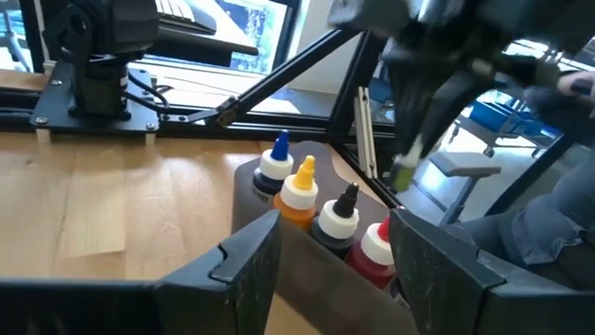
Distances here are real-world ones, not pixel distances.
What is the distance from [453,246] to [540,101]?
0.274 metres

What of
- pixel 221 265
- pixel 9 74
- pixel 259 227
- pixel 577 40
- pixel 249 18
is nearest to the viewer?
pixel 221 265

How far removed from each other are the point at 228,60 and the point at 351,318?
63.4cm

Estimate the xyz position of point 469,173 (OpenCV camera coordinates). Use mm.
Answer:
(524, 9, 923)

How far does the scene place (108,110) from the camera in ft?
1.192

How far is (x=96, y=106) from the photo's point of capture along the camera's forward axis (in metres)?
0.357

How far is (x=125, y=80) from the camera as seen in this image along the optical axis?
36.8cm

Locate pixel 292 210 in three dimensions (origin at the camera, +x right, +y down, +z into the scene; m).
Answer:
(-0.006, 0.030, 0.229)

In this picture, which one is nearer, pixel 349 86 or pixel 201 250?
pixel 201 250

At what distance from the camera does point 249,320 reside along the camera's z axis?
7.0 centimetres

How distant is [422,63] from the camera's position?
0.733 feet

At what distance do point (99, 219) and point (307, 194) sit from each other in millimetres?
196

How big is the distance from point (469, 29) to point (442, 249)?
207mm

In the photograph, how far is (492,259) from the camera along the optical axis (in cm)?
6.7

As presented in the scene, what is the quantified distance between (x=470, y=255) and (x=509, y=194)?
3.803 feet

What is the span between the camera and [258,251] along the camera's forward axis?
74mm

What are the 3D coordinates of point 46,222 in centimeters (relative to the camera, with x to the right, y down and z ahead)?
(-21.6, 4.5, 25.3)

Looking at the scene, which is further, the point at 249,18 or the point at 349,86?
the point at 249,18

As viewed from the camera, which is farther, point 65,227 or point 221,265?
point 65,227

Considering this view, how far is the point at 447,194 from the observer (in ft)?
7.849

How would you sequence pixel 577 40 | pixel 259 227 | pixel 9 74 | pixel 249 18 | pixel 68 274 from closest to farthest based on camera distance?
pixel 259 227, pixel 577 40, pixel 68 274, pixel 9 74, pixel 249 18

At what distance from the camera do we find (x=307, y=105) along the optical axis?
2.865 m

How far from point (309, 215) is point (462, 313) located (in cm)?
17.2
